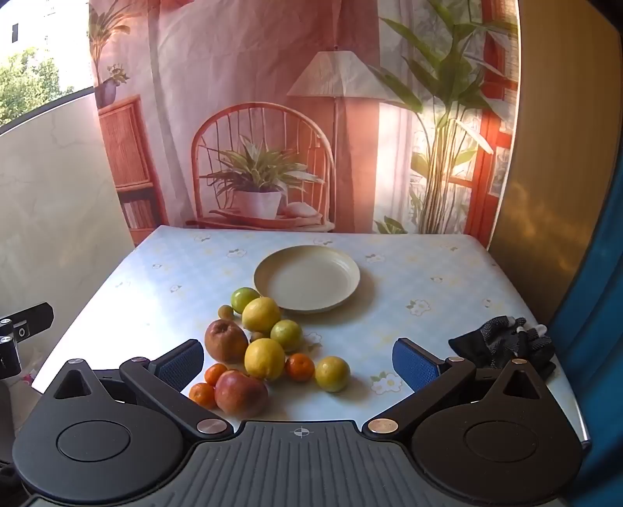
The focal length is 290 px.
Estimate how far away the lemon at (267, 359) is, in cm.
38.2
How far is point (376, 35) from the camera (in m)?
0.487
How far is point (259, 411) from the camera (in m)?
0.323
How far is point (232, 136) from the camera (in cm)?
69.4
